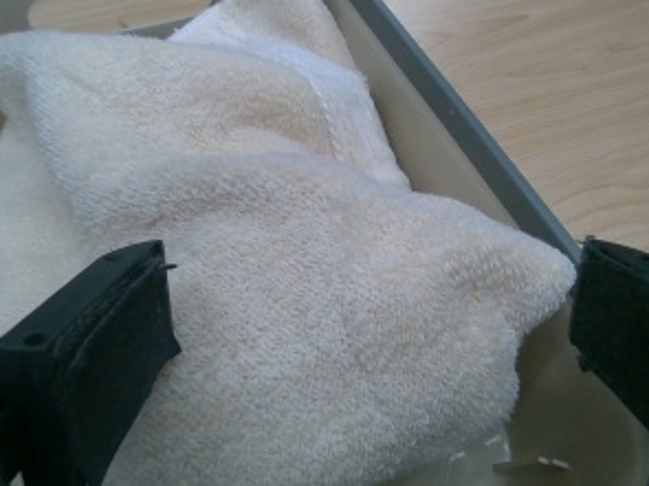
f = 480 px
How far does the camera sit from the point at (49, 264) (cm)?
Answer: 12.5 cm.
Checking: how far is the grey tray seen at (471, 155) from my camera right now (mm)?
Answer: 173 mm.
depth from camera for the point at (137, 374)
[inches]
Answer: 3.0 in.
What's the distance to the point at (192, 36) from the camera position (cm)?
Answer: 20.6 cm.
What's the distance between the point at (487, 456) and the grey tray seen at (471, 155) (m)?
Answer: 0.117 m.
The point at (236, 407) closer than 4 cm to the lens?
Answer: No.
